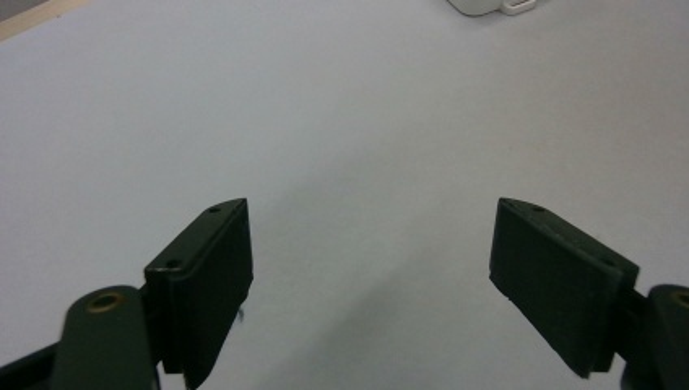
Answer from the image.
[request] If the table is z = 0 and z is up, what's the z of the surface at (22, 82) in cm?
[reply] 0.0 cm
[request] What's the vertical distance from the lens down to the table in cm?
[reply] 15.4 cm
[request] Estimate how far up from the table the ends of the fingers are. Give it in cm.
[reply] 5.3 cm
